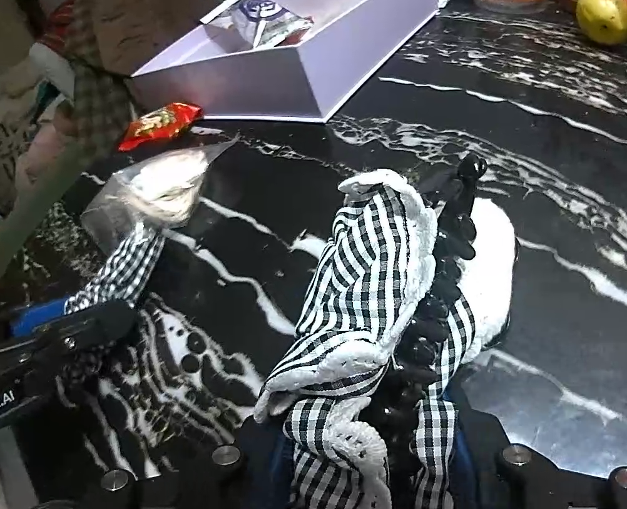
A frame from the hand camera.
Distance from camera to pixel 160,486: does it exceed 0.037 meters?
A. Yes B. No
A
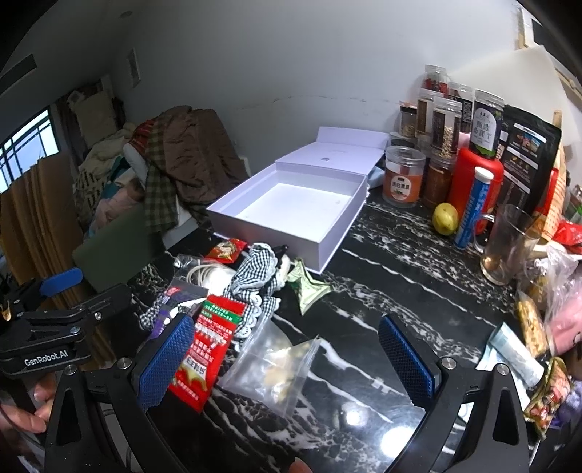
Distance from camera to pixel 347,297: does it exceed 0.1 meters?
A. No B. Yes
B
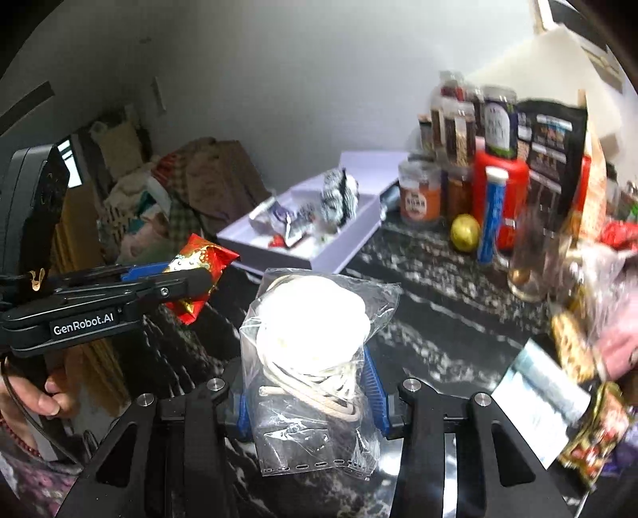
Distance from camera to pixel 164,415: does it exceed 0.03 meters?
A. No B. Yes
B
